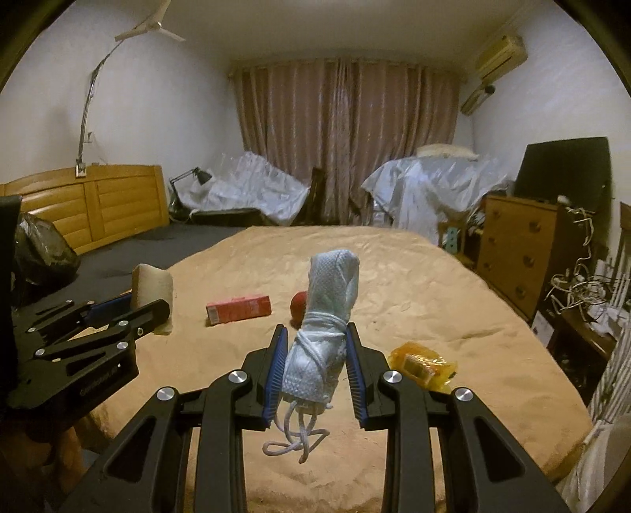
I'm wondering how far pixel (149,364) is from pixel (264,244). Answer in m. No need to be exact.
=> 0.9 metres
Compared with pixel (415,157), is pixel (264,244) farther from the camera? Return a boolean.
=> false
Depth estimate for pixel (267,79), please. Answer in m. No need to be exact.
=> 2.3 metres
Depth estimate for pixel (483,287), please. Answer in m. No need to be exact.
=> 0.6 metres
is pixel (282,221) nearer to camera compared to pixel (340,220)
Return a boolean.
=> true
